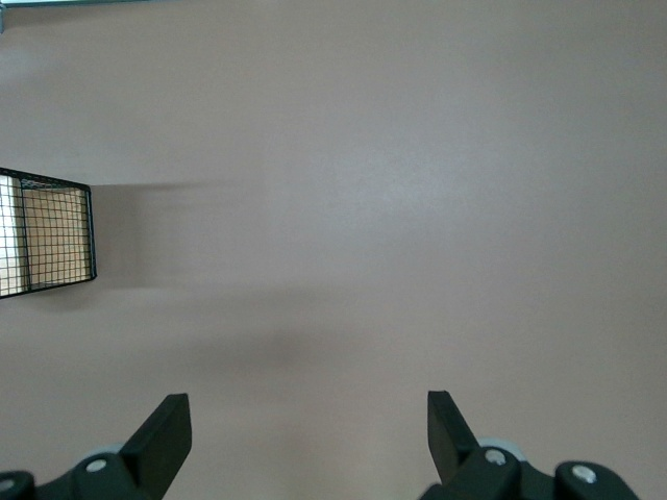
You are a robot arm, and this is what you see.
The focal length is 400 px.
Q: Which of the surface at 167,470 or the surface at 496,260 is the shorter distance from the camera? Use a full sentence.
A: Out of the surface at 167,470 and the surface at 496,260, closest to the camera is the surface at 167,470.
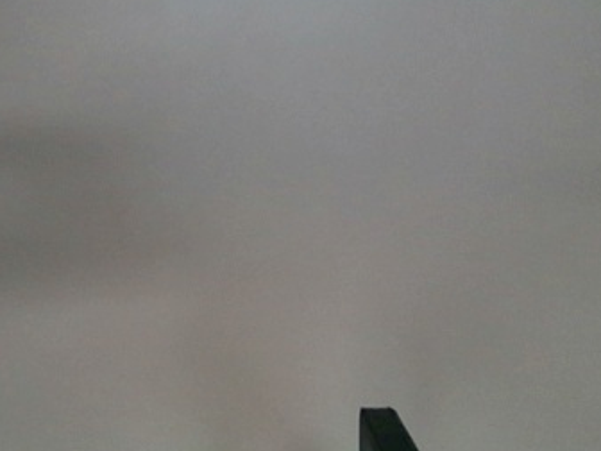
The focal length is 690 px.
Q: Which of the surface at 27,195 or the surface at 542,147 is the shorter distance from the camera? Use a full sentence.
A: Out of the surface at 27,195 and the surface at 542,147, closest to the camera is the surface at 27,195.
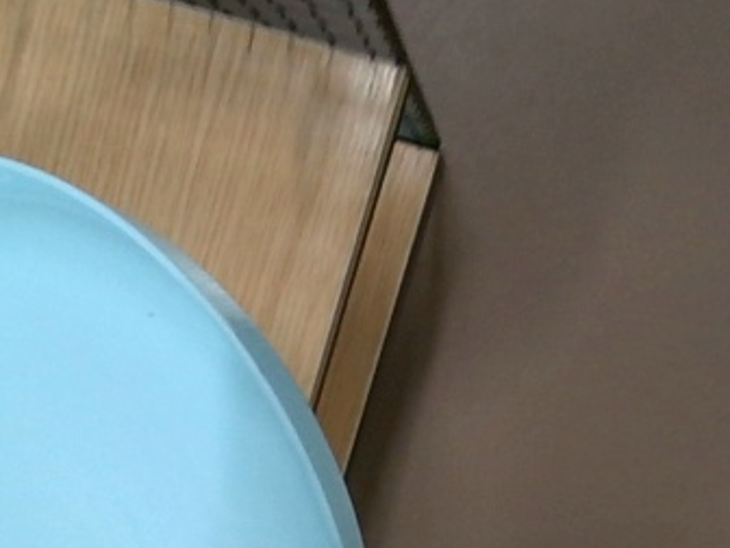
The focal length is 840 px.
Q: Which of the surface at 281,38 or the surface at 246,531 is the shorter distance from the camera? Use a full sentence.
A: Out of the surface at 281,38 and the surface at 246,531, closest to the camera is the surface at 246,531.
